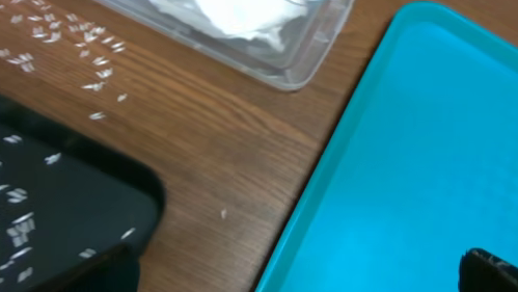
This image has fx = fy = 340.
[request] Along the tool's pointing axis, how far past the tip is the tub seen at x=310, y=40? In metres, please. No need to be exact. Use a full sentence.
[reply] Looking down the gripper's axis, the fingertips are behind the tub seen at x=310, y=40 by 0.23 metres.
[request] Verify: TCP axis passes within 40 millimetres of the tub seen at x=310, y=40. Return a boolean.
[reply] True
